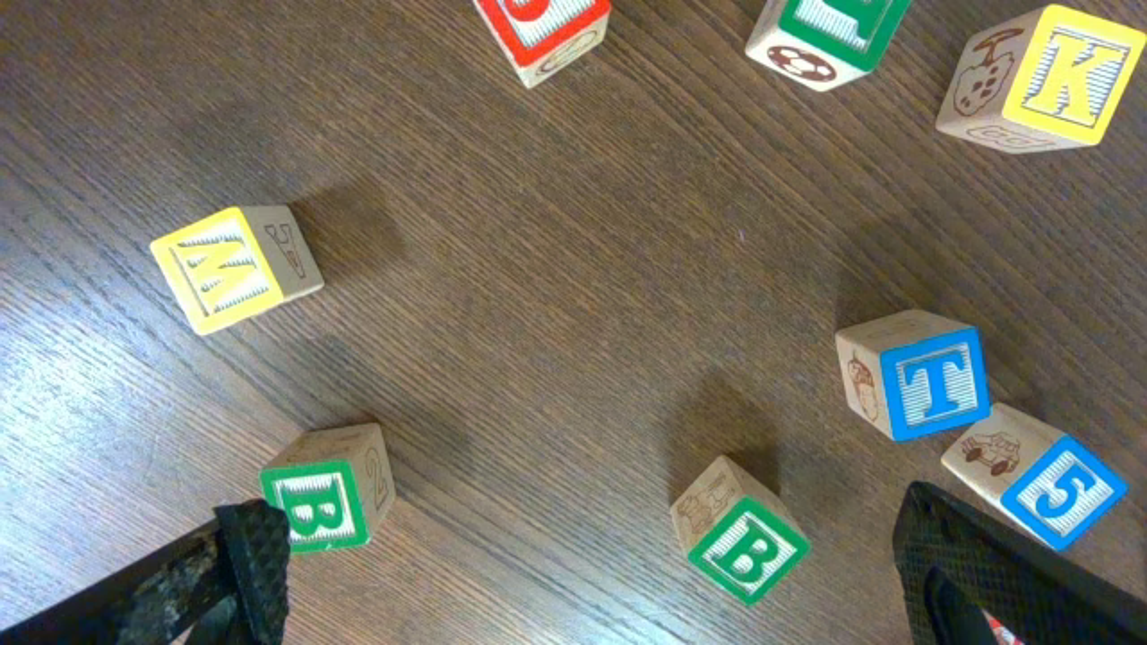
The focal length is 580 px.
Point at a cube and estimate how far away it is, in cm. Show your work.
Position in the image: (237, 262)
Opposite edges: (215, 214), (258, 312)
Size in pixels = sqrt((258 - 215)**2 + (312 - 214)**2) = 107 px
Real size ~ 3.0 cm
Depth = focal length * real size / size in pixels = 580 * 3.0 / 107 = 16.3 cm
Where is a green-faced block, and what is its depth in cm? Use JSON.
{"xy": [742, 540], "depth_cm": 18.6}
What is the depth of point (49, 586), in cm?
22.2
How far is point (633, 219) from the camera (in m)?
0.20
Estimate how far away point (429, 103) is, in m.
0.19
